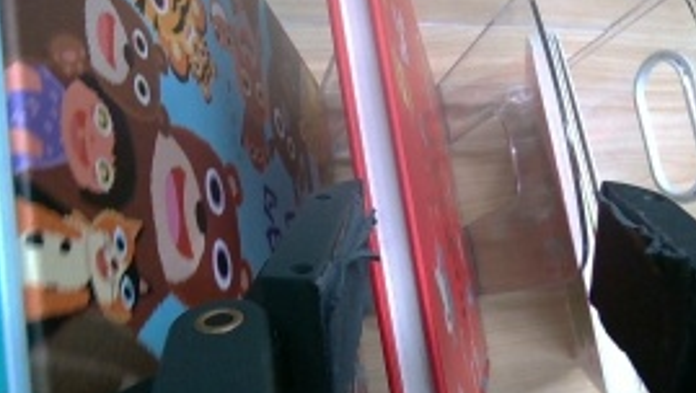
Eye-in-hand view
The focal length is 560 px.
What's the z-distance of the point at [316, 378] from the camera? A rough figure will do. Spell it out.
three inches
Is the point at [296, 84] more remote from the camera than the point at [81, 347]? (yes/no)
yes
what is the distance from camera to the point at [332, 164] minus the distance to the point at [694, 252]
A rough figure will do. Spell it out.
ten inches
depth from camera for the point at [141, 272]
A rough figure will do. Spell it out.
four inches
